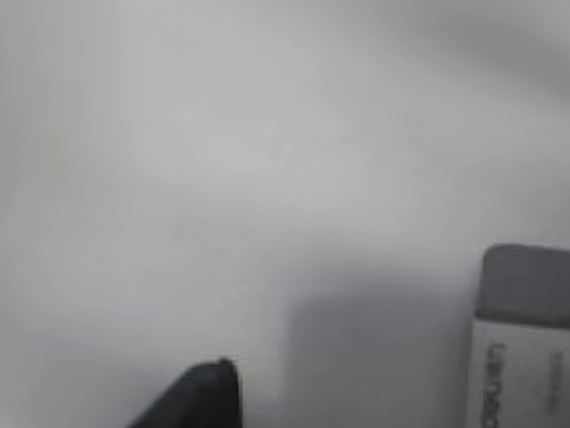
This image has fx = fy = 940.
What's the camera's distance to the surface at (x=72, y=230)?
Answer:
approximately 14.8 cm
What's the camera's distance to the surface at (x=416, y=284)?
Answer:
approximately 13.9 cm
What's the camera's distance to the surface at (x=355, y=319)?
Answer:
approximately 14.1 cm
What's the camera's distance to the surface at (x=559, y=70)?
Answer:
approximately 13.4 cm
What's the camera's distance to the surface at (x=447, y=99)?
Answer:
approximately 13.7 cm
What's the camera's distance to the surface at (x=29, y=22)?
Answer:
approximately 14.7 cm
